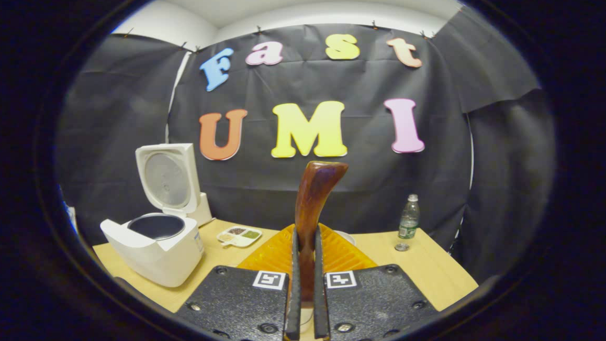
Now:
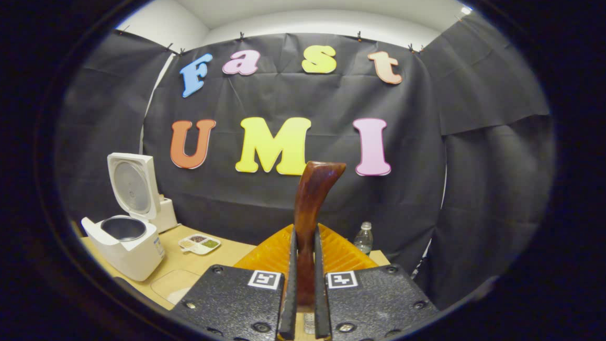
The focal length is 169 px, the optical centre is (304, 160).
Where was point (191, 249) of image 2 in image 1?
[231, 242]
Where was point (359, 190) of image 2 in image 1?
[395, 169]
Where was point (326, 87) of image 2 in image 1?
[353, 72]
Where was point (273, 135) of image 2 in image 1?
[308, 119]
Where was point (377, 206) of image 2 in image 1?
[413, 183]
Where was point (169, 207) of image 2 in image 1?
[204, 200]
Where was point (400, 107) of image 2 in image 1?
[424, 88]
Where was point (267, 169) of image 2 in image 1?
[304, 153]
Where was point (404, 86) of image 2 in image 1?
[425, 69]
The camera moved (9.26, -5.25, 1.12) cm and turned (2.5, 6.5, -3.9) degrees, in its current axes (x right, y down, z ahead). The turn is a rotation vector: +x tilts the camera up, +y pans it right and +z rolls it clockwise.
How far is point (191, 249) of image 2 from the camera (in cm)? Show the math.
Same point in image 1: (231, 242)
Lens distortion: too large to triangulate
Depth by eye ≈ 47.2 cm
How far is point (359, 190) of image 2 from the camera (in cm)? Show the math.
Same point in image 1: (395, 169)
Lens distortion: too large to triangulate
Depth by eye ≈ 73.9 cm
